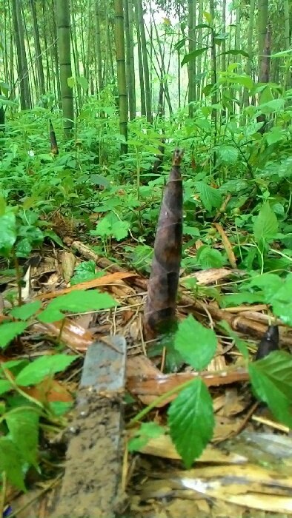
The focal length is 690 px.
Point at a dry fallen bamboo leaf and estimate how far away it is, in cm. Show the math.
Location: (165, 382)
Opposite edges: (127, 381), (248, 377)
Apparent size = √((248 − 127)² + (381 − 377)²) = 121 px
Physical size ≈ 15.7 cm
Depth = focal length × physical size / apparent size = 690 × 15.7 / 121 = 89.5 cm
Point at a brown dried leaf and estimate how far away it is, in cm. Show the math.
Location: (87, 285)
Opposite edges: (36, 298), (135, 274)
Apparent size = √((135 − 36)² + (298 − 274)²) = 102 px
Physical size ≈ 16.9 cm
Depth = focal length × physical size / apparent size = 690 × 16.9 / 102 = 114.3 cm
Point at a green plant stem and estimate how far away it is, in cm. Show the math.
Location: (18, 276)
Opposite edges: (13, 246), (21, 305)
Apparent size = √((21 − 13)² + (305 − 246)²) = 60 px
Physical size ≈ 8.8 cm
Depth = focal length × physical size / apparent size = 690 × 8.8 / 60 = 101.2 cm
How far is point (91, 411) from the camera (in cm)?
80.2
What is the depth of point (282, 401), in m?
0.77
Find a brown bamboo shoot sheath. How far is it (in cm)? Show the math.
Location: (166, 256)
Opposite edges: (153, 336), (178, 149)
Apparent size = √((178 − 153)² + (336 − 149)²) = 189 px
Physical size ≈ 26.9 cm
Depth = focal length × physical size / apparent size = 690 × 26.9 / 189 = 98.2 cm
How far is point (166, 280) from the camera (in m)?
0.98
